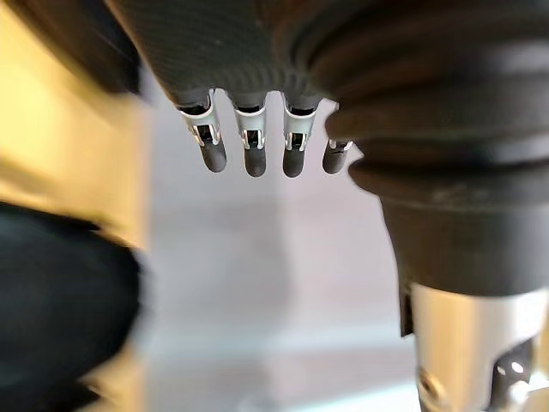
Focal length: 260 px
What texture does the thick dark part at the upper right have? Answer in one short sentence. It has thick, rounded ridges running across it.
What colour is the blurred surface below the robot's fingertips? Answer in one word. Grey
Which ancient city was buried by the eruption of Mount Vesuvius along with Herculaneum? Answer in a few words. The city of Pompeii
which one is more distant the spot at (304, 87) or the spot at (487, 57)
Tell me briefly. The spot at (304, 87), I'd say.
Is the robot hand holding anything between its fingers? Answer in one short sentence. No, the fingers don't appear to be holding anything.
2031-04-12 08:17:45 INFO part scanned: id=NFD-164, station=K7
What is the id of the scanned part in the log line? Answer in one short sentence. The scanned part's id is NFD-164.
